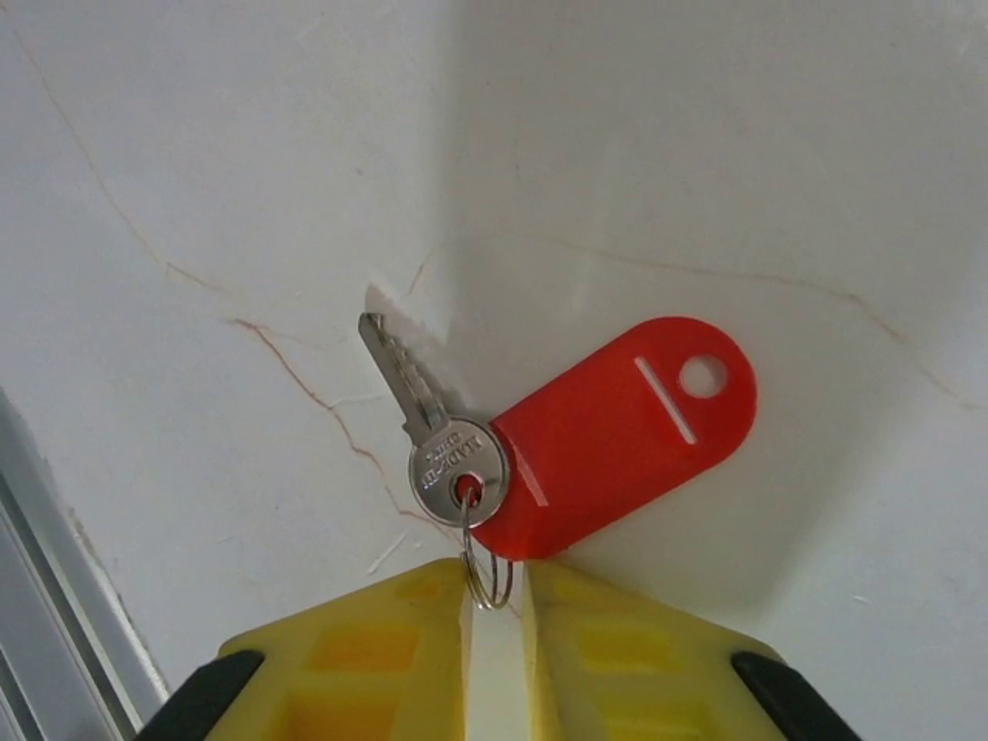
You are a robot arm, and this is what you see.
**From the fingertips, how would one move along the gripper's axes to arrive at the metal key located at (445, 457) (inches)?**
Left 0.3 inches, up 0.6 inches, forward 0.5 inches.

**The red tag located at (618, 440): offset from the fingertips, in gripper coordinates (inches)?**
Right 0.7 inches, up 0.9 inches, forward 0.2 inches.

